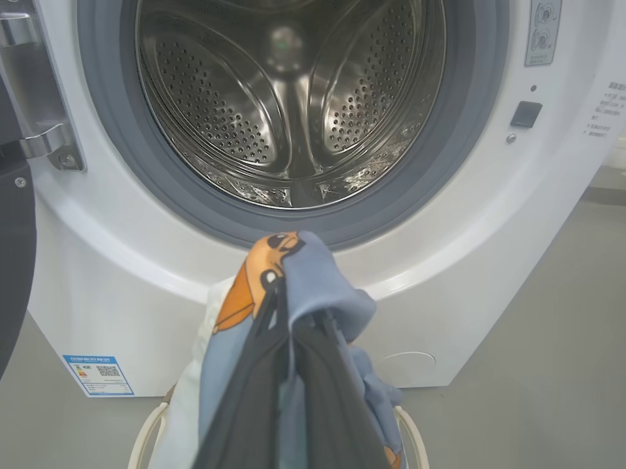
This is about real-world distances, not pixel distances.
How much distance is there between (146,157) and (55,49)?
3.52 inches

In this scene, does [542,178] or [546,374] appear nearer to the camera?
[542,178]

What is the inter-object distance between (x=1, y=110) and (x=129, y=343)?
0.914 feet

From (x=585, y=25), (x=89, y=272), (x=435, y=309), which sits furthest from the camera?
(x=435, y=309)

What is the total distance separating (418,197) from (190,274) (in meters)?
0.244

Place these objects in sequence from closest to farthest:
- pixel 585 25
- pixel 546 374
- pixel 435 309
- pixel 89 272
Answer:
pixel 585 25
pixel 89 272
pixel 435 309
pixel 546 374

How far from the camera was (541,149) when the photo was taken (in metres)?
0.289

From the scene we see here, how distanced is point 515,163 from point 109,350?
18.97 inches

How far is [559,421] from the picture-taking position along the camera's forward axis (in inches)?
20.17

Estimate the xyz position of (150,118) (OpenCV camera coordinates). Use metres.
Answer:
(-0.131, -0.093, 0.250)

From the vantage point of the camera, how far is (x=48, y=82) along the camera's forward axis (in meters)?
0.204

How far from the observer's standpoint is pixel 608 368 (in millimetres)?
606

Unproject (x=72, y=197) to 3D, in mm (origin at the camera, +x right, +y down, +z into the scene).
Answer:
(-203, -31, 260)

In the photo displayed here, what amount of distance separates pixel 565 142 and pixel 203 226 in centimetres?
33.2

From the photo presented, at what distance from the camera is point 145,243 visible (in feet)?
0.994

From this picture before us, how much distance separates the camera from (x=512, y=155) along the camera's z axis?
297mm

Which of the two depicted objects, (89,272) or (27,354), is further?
(27,354)

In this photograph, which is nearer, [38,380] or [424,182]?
[424,182]

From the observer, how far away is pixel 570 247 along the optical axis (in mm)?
929

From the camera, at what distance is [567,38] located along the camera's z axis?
0.784 feet

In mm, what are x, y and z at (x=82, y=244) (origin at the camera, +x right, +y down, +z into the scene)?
(-209, 10, 281)

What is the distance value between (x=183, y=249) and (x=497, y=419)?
530 mm

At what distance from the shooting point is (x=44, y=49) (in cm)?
19.4
